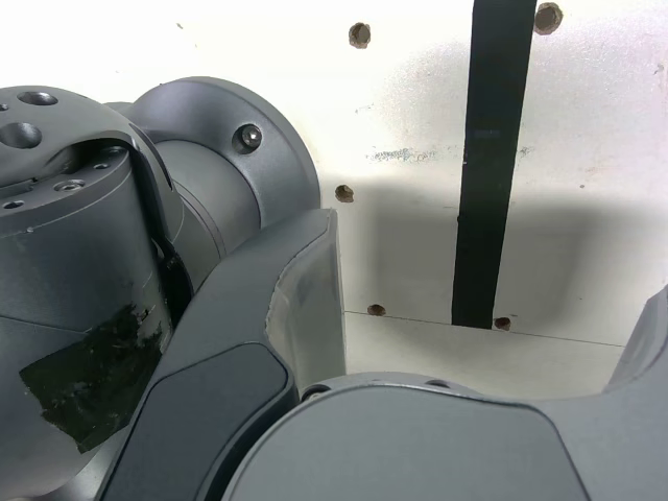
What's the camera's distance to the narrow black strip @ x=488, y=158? 0.165 m
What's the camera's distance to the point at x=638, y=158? 0.150 m
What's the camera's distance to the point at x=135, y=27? 0.176 m
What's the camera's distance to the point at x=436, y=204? 0.182 m
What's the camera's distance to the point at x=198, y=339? 0.077 m
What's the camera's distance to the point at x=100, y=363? 0.107 m
